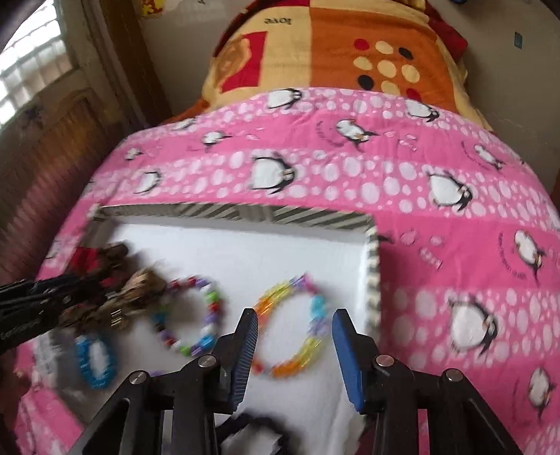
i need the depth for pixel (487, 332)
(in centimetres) Measured from the camera, pixel (487, 332) is 11.8 cm away.
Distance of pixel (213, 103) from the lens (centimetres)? In this image, the depth of pixel (213, 103) is roughly 41.4 cm.
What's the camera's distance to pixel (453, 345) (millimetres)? From where the picture was taken, pixel (453, 345) is about 123 mm away.
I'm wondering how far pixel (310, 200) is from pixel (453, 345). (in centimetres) Straight-line distance, pixel (453, 345) to pixel (310, 200): 18.1 cm.
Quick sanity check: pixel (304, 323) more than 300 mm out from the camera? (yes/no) no
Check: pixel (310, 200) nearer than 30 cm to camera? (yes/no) yes
